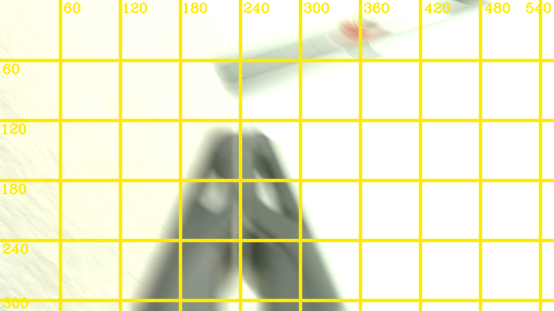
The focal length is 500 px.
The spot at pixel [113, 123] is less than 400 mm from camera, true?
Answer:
Yes.
